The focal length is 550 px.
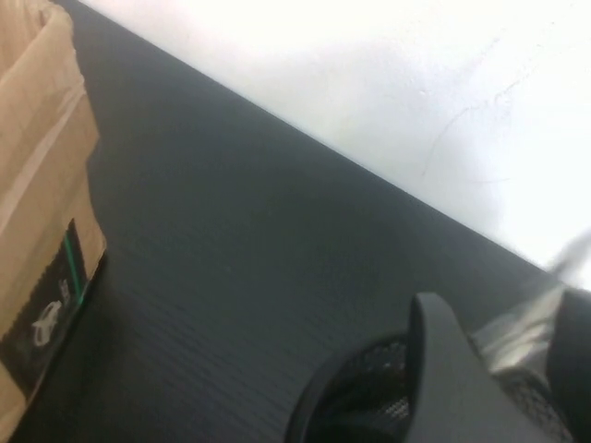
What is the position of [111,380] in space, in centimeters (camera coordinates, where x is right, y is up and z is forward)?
(-7.2, -6.3, 23.0)

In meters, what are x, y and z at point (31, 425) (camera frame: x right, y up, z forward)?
(-0.097, -0.075, 0.213)

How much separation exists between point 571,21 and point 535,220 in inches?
4.58

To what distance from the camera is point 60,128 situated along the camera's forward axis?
16.1cm

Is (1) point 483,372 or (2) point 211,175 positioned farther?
(2) point 211,175

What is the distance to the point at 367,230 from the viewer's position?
1.009 ft

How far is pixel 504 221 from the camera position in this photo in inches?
12.83

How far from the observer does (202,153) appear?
12.32 inches

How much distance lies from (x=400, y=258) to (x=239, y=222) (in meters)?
0.09

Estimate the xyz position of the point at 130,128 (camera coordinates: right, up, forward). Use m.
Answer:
(-0.088, 0.055, 0.312)

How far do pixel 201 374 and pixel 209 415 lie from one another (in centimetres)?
1.8

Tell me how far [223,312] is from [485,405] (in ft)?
0.64

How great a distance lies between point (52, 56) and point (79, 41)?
215mm

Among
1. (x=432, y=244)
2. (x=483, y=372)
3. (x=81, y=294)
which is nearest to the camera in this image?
(x=483, y=372)

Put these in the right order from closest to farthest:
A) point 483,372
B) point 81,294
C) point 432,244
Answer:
point 483,372 → point 81,294 → point 432,244

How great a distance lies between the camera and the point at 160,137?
0.31 metres

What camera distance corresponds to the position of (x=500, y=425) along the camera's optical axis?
0.07m

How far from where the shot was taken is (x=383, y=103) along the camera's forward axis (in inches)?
12.35

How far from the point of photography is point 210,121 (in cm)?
32.9

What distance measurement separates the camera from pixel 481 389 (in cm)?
7.8

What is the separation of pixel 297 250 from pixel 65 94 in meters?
0.15

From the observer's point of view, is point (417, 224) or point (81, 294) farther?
point (417, 224)
